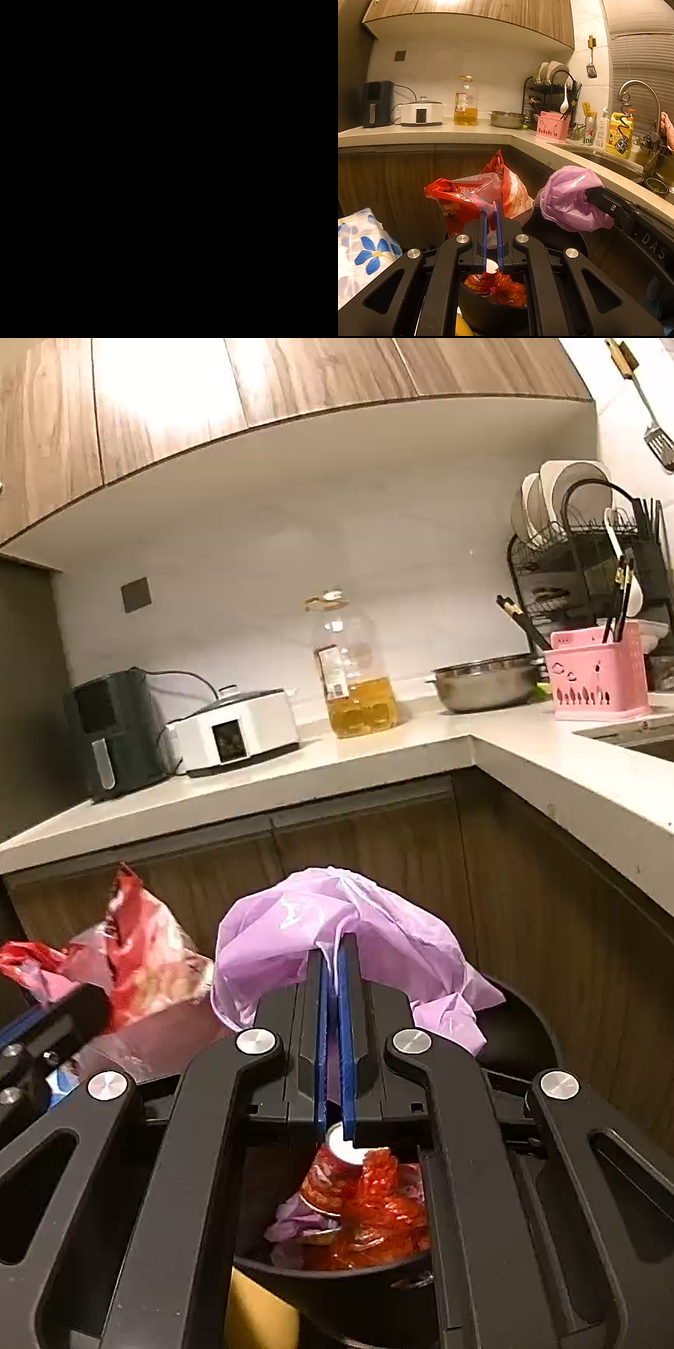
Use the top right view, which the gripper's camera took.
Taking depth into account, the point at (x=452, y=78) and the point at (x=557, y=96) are 80 centimetres apart.
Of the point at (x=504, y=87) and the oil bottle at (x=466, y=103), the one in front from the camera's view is the oil bottle at (x=466, y=103).
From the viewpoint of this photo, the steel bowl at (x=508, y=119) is 105 centimetres away.
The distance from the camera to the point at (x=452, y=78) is 102 centimetres.
